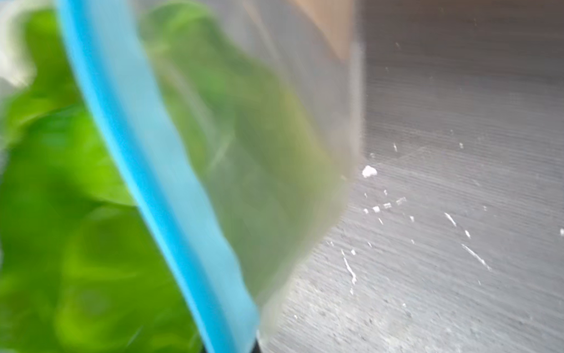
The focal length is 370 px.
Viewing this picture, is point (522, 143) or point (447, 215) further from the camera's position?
point (447, 215)

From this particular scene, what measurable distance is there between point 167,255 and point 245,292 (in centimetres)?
2.1

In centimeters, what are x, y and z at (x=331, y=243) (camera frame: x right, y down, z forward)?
(3.9, 5.0, 33.0)

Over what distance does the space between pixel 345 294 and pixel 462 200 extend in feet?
0.378

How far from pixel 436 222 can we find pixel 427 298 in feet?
0.170

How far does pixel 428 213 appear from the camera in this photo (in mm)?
295

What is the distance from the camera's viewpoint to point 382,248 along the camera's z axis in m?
0.311

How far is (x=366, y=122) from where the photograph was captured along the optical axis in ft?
1.029

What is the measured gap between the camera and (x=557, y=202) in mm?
260

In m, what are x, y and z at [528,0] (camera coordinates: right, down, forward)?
(0.165, -0.112, 0.261)

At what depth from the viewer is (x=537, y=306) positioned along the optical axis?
0.879ft

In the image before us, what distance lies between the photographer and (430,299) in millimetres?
296

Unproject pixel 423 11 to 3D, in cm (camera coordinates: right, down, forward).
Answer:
(10.8, -12.0, 29.0)

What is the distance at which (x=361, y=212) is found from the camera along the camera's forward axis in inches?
12.51

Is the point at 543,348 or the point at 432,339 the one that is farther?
the point at 432,339

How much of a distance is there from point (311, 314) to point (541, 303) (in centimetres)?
16.1

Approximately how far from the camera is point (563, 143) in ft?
0.843

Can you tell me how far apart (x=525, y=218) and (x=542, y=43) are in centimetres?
10.8

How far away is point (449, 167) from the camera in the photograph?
0.943 ft

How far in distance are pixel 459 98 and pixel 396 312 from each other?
0.512 ft

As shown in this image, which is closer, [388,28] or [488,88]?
[488,88]
